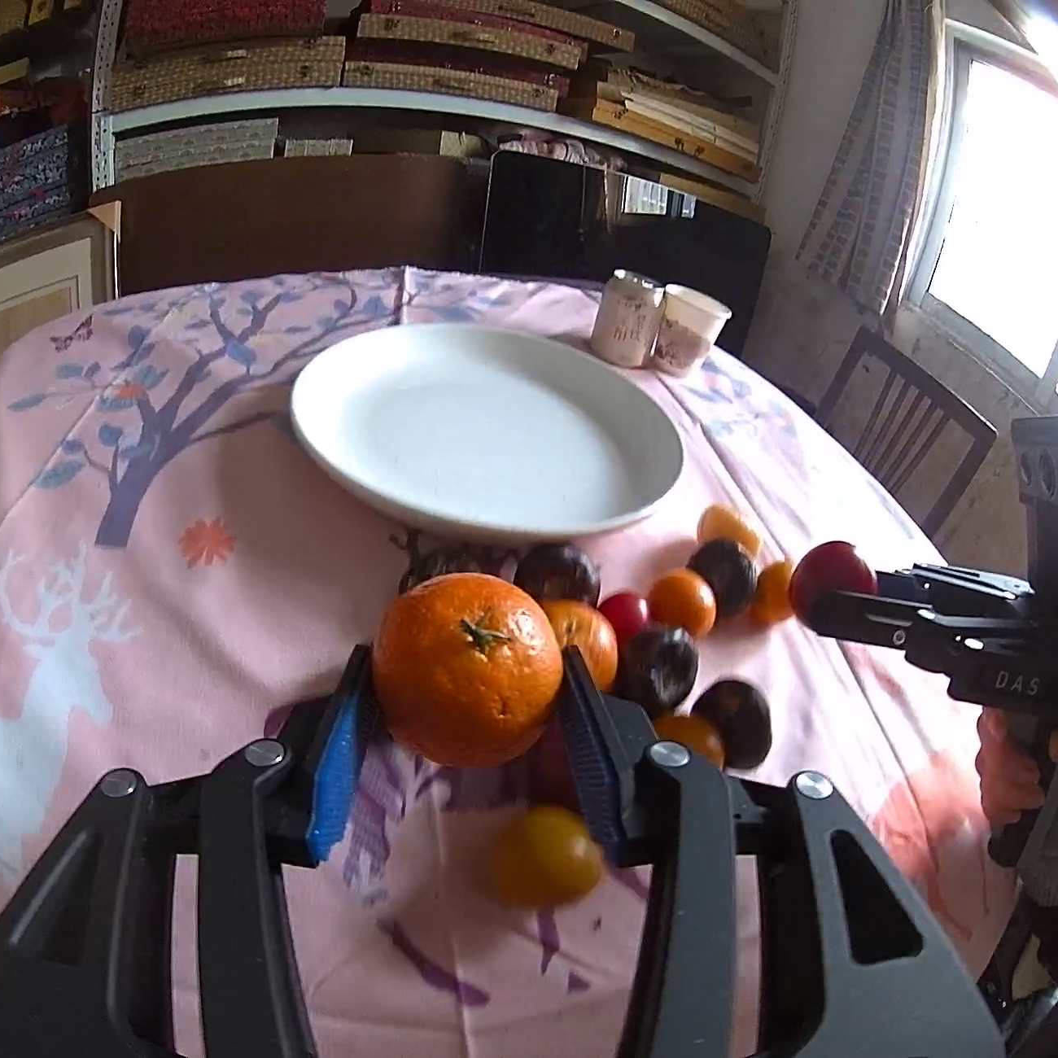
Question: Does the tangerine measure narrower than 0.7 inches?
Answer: no

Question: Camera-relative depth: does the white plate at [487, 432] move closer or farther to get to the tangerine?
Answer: closer

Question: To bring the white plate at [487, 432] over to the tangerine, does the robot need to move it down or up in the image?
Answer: down

